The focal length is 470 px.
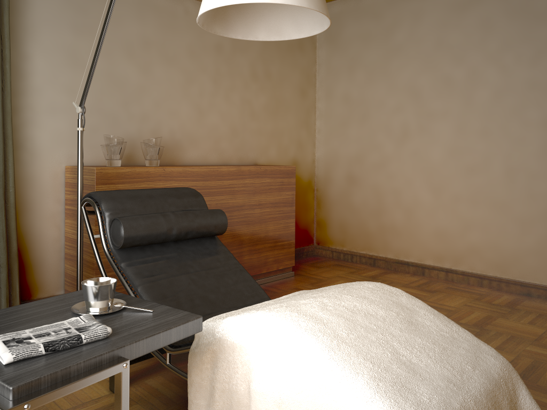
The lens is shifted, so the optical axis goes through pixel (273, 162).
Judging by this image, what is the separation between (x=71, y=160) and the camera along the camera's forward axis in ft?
9.74

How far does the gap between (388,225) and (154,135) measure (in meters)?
2.13

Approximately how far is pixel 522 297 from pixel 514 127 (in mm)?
1200

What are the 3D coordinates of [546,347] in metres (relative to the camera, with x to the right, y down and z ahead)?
(1.40, 0.95, 2.42)

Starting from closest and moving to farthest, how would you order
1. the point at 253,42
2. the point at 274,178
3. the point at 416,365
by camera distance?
the point at 416,365
the point at 274,178
the point at 253,42

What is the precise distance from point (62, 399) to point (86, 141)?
163cm

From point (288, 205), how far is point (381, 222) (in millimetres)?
947

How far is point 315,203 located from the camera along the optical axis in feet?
15.4

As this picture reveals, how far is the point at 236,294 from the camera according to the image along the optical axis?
2.04 meters

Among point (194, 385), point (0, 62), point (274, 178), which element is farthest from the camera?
point (274, 178)

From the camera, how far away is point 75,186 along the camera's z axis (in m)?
2.82

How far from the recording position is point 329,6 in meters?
4.57

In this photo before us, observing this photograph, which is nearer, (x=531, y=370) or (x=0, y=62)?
(x=531, y=370)

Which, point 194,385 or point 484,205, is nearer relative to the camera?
point 194,385

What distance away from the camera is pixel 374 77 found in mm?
4220

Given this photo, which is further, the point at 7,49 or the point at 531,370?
the point at 7,49

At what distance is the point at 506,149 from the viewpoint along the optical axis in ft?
11.3

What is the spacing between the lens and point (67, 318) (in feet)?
4.19

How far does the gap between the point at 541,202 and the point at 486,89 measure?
904 mm

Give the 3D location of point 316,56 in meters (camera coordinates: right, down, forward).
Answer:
(0.43, -1.05, 4.68)

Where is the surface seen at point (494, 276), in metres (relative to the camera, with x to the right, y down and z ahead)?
(1.64, 0.84, 3.50)

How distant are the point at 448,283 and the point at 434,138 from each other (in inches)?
45.4

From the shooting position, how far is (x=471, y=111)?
3620 millimetres
